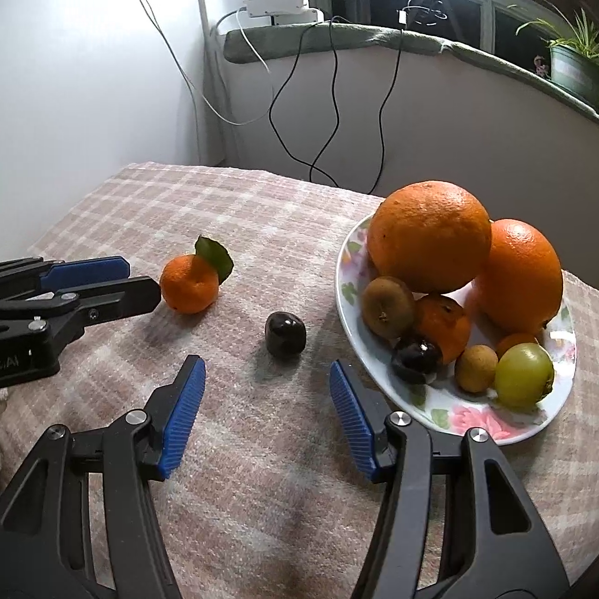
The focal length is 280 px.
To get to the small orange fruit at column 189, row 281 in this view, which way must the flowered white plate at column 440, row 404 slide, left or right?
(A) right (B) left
B
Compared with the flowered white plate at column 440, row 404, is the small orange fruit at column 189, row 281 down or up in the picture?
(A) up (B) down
A
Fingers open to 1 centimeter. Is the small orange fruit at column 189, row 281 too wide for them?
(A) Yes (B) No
A
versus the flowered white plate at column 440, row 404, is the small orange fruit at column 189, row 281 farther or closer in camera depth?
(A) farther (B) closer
A
